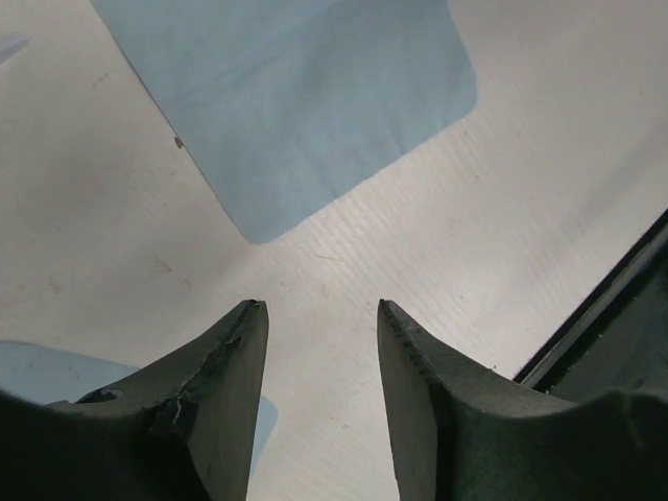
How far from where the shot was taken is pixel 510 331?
275mm

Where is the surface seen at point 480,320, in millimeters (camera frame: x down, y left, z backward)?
(41, -85, -265)

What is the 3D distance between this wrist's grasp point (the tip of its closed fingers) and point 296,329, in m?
0.081

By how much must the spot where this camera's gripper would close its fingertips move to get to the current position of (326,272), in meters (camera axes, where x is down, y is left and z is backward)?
(-0.009, 0.000, -0.076)

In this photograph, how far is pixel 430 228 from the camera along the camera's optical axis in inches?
9.43

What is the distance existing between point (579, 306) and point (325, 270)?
0.576 feet

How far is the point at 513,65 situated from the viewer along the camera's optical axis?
235 millimetres

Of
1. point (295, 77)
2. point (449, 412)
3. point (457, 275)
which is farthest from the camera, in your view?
point (457, 275)

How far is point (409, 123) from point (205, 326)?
0.453ft

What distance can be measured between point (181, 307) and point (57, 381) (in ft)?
0.200

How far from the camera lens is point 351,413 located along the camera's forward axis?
24.9 centimetres

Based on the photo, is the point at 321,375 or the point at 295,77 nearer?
the point at 295,77

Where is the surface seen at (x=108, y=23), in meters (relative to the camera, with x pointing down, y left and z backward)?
(-0.087, 0.087, -0.172)

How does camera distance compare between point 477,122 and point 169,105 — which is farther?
point 477,122

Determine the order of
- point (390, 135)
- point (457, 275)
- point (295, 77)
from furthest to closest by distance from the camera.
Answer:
point (457, 275) > point (390, 135) > point (295, 77)

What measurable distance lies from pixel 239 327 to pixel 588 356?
27.6 cm

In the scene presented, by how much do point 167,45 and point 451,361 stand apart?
16.4 centimetres

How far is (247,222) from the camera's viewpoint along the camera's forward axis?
0.678ft

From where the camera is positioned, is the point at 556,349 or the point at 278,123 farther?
the point at 556,349

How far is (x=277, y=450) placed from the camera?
0.238 m

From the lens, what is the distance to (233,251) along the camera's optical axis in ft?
0.679

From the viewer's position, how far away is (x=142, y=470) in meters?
0.053

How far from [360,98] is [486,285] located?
0.127 m

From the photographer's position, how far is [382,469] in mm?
265

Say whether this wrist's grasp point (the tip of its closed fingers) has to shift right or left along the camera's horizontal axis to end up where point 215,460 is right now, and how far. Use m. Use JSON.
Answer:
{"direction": "left", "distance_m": 0.017}

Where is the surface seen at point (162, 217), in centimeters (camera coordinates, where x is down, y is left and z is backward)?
(-1.4, 7.4, -19.4)

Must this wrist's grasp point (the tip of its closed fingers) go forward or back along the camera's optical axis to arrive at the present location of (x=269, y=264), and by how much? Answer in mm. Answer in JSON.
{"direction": "forward", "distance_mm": 66}
